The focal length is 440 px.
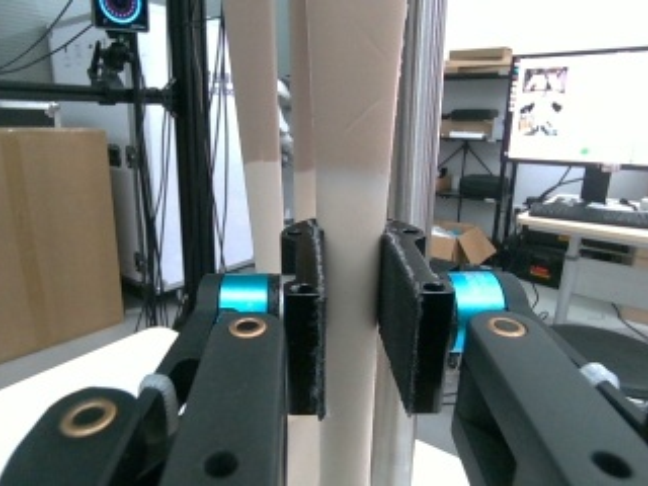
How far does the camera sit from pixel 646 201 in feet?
5.10

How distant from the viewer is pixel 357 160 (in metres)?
0.09

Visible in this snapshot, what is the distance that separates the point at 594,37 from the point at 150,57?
2447 millimetres

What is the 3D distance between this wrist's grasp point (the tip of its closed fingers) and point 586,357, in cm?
106.0

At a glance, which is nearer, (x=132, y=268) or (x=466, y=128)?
(x=132, y=268)

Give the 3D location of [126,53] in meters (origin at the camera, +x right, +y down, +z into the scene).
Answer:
(-0.517, -0.496, 1.124)

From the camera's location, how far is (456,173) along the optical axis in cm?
305.6

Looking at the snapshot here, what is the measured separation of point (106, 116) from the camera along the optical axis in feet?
6.73

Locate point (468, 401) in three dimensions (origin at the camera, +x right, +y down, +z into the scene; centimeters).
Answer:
(2.4, 2.6, 7.3)

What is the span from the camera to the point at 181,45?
4.142ft

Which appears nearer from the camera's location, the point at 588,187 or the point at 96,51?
the point at 96,51

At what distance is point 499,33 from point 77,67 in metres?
2.44

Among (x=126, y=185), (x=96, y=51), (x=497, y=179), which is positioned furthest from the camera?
(x=497, y=179)

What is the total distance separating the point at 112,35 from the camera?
107.2cm

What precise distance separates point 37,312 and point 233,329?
2083 millimetres

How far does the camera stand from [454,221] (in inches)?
119.32

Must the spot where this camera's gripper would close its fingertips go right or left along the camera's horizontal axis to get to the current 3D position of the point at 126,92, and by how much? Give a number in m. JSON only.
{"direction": "left", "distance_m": 0.543}

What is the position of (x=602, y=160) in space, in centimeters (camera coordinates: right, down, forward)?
(88.8, -26.2, 143.8)

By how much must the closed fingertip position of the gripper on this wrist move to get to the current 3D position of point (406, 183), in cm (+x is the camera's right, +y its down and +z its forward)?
(2.4, -2.7, 3.9)

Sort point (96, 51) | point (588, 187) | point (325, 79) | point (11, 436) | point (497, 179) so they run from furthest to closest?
point (497, 179) → point (588, 187) → point (96, 51) → point (11, 436) → point (325, 79)

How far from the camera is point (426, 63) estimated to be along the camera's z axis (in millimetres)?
142

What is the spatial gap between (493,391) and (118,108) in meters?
2.30

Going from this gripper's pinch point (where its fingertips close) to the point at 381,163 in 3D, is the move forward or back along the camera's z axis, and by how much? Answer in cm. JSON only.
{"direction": "back", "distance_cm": 2.2}

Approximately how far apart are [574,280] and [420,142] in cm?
178.0

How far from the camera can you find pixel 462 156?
3.01 metres

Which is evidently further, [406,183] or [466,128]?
[466,128]

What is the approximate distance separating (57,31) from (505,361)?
2979 mm
